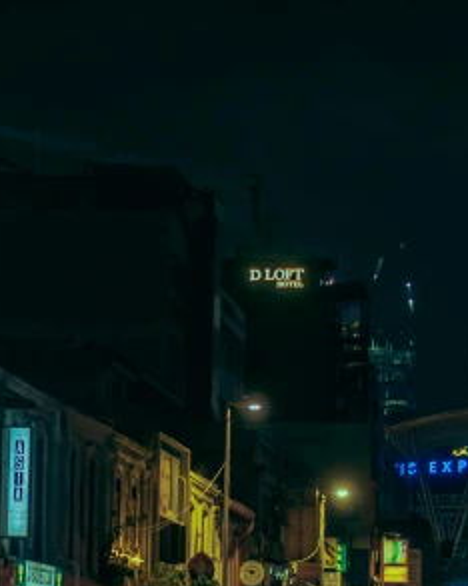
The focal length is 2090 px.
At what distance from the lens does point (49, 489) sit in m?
52.8

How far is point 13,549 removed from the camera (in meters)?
48.7

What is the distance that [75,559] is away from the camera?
55914mm

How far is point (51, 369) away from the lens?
69607 millimetres

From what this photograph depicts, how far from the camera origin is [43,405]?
5130 cm

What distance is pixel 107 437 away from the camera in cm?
5944

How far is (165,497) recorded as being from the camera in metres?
67.9

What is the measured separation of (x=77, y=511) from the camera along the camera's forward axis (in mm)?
56318

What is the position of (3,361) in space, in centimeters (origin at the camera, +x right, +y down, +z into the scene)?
(-797, 234, 7204)

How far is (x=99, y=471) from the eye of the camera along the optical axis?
59.0 metres
